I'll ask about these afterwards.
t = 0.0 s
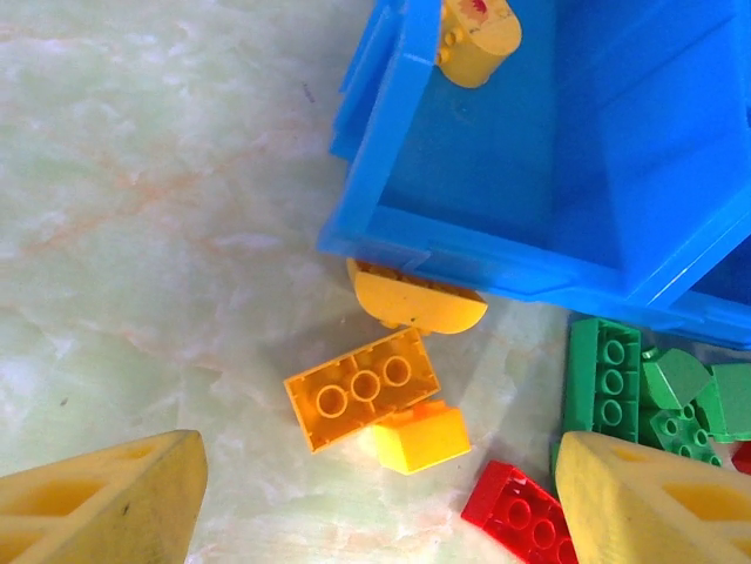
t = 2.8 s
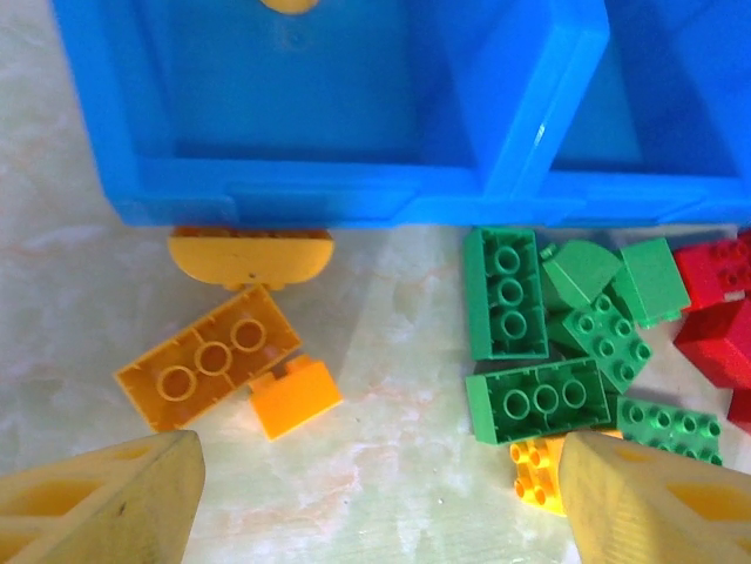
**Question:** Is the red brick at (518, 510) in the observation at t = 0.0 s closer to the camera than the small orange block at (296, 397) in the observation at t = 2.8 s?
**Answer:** No

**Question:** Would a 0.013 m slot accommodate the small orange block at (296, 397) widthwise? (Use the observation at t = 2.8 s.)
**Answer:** No

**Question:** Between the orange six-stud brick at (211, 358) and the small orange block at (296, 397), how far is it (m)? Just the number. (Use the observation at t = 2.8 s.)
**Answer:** 0.038

